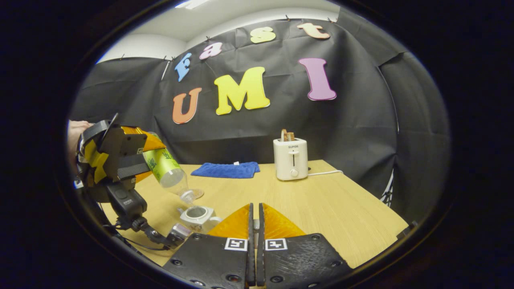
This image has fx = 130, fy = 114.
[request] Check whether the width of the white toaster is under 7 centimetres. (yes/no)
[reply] no
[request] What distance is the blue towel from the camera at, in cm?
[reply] 69.8 centimetres
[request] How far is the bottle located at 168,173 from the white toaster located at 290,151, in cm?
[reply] 39.2 centimetres
